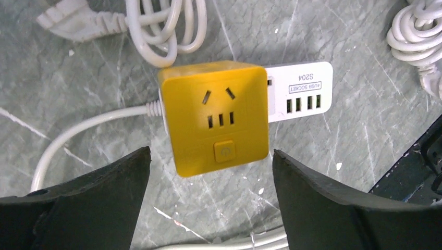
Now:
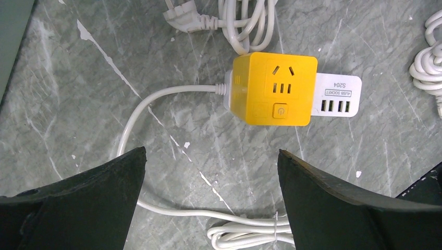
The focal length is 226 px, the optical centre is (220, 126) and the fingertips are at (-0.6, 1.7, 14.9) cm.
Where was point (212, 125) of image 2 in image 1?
[156, 152]
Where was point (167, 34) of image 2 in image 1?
[60, 46]
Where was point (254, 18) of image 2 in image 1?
[174, 7]
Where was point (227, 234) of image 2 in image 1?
out of view
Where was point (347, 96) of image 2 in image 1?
[317, 88]
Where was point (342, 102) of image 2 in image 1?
[312, 97]
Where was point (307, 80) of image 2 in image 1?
[255, 99]
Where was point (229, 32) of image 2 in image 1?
[135, 39]
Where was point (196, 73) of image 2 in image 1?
[118, 92]
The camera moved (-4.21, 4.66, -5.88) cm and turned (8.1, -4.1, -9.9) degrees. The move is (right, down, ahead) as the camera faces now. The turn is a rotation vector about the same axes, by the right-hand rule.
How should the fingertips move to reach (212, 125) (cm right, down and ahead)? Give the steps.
In image 1: (156, 152)
Lens distortion: small
Corrected for the turn = (156, 152) rotated by (-8.1, 4.1, 9.9) degrees = (166, 174)
Shift in y = 174 − 125 = 49 px
Pixels from centre = 174 − 126 = 48 px
Depth = (focal length × move down − pixels from centre × move ahead) / shift = (226 × 4.66 − 48 × (-5.88)) / 49 = (1053.16 − (-282.24)) / 49 = 1335.4 / 49 = 27.3 cm
Right of the camera = (x − centre x) × depth / focal length = (212 − 220) × 27.3 / 226 = -1.0 cm
Down from the camera = (y − centre y) × depth / focal length = (125 − 126) × 27.3 / 226 = -0.1 cm
From the fingertips = (right, down, depth) − fingertips = (-1.0, -0.1, 27.3) − (-0.6, 1.7, 14.9) = (-0.4, -1.8, 12.4) cm
Is that point where the fingertips would close? no
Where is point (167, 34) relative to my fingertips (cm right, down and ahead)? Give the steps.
In image 1: (60, 46)
Lens distortion: small
Corrected for the turn = (60, 46) rotated by (-8.1, 4.1, 9.9) degrees = (101, 61)
Shift in x = 101 − 167 = -66 px
Pixels from centre = 101 − 220 = -119 px
Depth = (focal length × move right − pixels from centre × move ahead) / shift = (226 × (-4.21) − (-119) × (-5.88)) / (-66) = (-951.46 − 699.72) / (-66) = -1651.18 / (-66) = 25.0 cm
Right of the camera ≈ -6.0 cm
Down from the camera ≈ -10.3 cm
From the fingertips = (right, down, depth) − fingertips = (-6.0, -10.3, 25.0) − (-0.6, 1.7, 14.9) = (-5.4, -12.0, 10.1) cm
Is that point where the fingertips would close? no
